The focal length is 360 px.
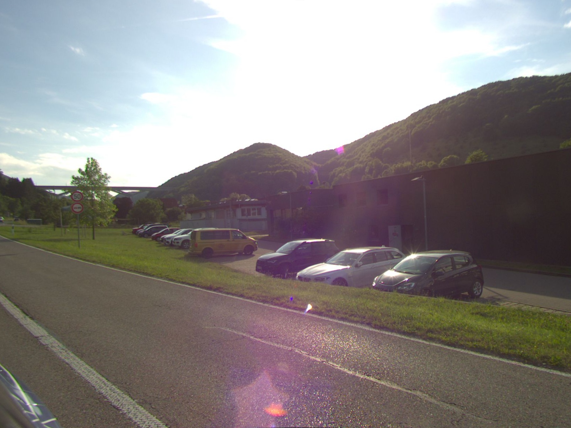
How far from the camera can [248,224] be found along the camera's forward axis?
5922cm

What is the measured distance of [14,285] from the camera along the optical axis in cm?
860

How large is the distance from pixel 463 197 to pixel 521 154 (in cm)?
409

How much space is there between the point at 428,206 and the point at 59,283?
21.4m

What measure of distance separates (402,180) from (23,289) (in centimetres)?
2300

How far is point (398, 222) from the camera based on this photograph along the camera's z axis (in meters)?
26.2

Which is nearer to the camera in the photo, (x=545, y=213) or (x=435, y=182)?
(x=545, y=213)

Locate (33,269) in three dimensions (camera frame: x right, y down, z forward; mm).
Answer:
(-7806, 1673, 11465)

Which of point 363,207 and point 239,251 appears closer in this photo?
point 239,251

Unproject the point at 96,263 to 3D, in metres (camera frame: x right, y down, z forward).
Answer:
(-6.85, 1.73, 13.30)

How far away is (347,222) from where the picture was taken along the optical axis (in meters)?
31.5

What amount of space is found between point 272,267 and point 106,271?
6.88 meters

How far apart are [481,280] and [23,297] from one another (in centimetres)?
1209

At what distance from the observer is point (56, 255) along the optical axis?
16461mm

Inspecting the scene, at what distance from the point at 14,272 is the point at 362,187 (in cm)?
2386

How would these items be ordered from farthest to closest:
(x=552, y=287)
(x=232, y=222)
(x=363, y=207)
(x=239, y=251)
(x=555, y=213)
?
(x=232, y=222)
(x=363, y=207)
(x=239, y=251)
(x=555, y=213)
(x=552, y=287)

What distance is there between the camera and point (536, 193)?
58.7 feet

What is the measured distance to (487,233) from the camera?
796 inches

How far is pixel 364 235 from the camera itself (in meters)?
29.6

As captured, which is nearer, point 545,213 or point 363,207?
point 545,213

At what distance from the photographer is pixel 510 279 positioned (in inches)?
555

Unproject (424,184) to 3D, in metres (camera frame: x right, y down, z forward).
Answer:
(8.44, -1.71, 21.13)

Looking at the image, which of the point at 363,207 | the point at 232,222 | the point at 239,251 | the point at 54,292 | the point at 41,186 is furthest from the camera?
the point at 232,222
